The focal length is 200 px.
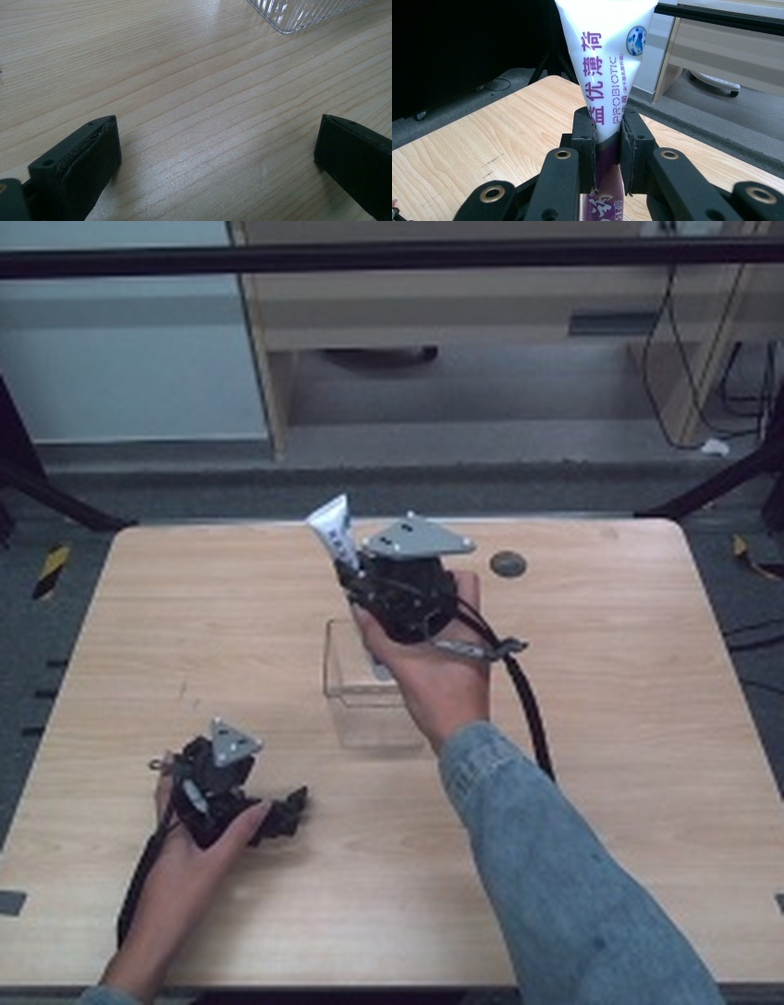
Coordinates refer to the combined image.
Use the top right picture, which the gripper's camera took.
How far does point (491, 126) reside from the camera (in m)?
0.403

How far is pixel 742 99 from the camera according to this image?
157.4 cm

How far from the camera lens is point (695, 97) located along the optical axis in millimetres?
1571

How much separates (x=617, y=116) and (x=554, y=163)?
35mm

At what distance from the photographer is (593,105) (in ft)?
0.280

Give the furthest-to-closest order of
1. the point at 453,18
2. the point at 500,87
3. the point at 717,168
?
1. the point at 500,87
2. the point at 453,18
3. the point at 717,168

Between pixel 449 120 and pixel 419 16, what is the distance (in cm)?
61.6

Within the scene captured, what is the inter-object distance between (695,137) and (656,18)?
0.767 metres

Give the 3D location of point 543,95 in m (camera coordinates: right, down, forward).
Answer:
(-0.109, -0.037, 0.495)

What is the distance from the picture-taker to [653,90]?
1.464 metres

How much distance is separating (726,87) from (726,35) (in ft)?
2.138

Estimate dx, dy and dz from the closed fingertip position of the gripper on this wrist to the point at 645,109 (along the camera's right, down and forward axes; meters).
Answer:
(0.401, -0.015, 1.329)

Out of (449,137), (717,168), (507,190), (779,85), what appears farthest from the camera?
(779,85)

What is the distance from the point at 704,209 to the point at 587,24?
69mm

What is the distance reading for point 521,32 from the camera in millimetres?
1568

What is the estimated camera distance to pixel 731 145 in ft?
3.899

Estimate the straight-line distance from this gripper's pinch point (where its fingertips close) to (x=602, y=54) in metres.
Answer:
0.045

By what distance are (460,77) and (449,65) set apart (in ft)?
0.364

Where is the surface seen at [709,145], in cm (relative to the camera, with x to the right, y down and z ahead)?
(72.7, 20.8, 119.1)

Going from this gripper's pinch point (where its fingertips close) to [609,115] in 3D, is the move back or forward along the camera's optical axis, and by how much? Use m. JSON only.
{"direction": "back", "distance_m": 0.026}

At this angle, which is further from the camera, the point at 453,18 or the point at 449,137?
the point at 453,18

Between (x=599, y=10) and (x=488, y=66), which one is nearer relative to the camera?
(x=599, y=10)

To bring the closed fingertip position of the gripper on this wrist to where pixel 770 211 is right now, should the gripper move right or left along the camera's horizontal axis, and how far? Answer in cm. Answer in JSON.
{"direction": "right", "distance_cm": 3.6}

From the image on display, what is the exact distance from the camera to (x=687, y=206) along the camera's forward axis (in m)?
0.049

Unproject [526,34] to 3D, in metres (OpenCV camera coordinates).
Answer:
(-0.490, -0.610, 1.606)

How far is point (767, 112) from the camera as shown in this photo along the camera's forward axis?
4.757 feet

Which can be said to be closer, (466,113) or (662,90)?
(466,113)
